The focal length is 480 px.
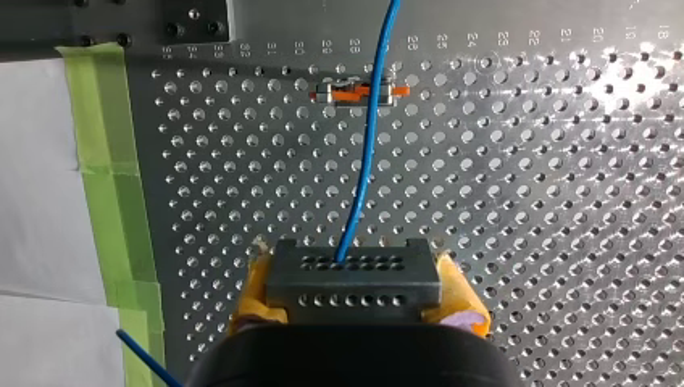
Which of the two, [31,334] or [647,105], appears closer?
[647,105]

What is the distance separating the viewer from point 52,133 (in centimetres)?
38.9

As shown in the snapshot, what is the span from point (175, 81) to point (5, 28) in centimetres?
14.3

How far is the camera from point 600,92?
12.90 inches

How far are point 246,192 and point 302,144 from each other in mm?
60

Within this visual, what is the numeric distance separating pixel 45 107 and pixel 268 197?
0.19m

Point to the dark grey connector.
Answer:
(352, 279)

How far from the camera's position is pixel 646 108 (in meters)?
0.33

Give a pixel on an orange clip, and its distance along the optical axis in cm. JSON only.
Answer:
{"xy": [360, 95], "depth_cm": 19.4}

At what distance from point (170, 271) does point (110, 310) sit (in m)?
0.07

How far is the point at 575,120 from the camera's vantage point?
1.095 feet

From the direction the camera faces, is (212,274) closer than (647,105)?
No

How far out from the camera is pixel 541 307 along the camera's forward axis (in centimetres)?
37.4

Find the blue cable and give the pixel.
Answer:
(370,136)

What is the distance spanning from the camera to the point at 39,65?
375mm

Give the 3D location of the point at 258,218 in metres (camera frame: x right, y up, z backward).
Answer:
(-0.068, -0.009, -0.387)

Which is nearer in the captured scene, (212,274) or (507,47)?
(507,47)

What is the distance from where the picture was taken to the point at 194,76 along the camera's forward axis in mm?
361

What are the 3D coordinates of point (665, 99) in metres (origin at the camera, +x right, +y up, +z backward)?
(0.213, 0.072, -0.323)

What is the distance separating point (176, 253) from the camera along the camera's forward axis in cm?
40.3
